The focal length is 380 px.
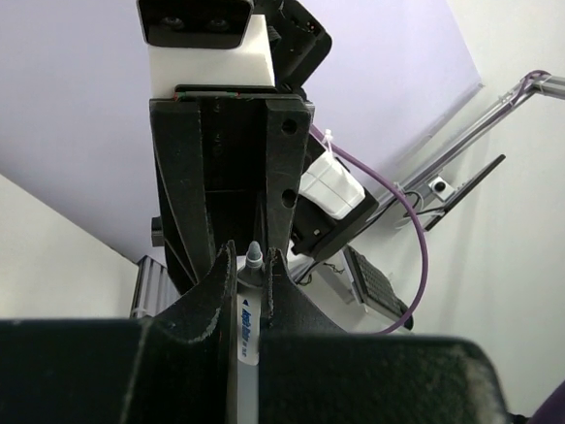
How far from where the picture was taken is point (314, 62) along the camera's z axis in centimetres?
27.0

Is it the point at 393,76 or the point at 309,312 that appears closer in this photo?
the point at 309,312

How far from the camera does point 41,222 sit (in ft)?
2.19

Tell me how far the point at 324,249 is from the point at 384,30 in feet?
1.69

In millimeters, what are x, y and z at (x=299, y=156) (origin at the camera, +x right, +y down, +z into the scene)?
(8, -26, 182)

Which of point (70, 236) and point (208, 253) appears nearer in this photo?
point (208, 253)

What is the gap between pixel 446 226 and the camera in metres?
1.16

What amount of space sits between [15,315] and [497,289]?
4.639 ft

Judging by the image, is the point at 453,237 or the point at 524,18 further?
the point at 453,237

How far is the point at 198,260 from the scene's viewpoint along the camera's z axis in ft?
0.57

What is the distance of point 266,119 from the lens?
172 millimetres

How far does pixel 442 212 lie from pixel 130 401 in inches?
31.62

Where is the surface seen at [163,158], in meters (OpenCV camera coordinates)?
(-0.052, -0.023, 0.163)

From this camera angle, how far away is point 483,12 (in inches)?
32.85

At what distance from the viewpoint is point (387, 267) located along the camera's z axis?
117.9 cm

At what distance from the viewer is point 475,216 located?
1.17 metres

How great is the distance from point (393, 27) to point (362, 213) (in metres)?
0.49
